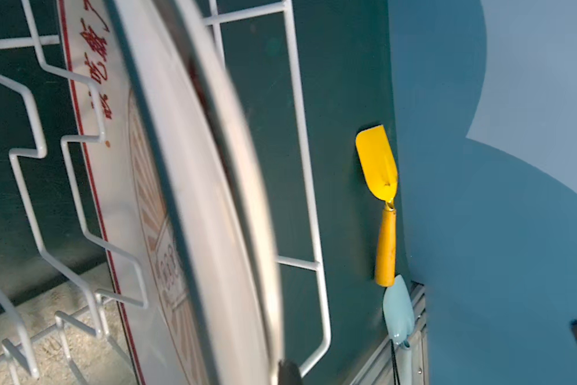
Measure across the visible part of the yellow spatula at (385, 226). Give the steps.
Actual size ≈ 19.4 cm
Opposite edges: (372, 127), (393, 281)
Size in the image = √((393 − 372)² + (281 − 127)²) = 155 px
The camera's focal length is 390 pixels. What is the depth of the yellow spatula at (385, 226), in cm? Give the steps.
Distance = focal length × actual size / size in the image = 390 × 19.4 / 155 = 48.8 cm
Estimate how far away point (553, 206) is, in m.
0.496
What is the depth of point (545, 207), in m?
0.502
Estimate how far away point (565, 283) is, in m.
0.515
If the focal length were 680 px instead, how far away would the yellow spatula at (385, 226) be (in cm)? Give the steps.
Distance = focal length × actual size / size in the image = 680 × 19.4 / 155 = 85.1 cm
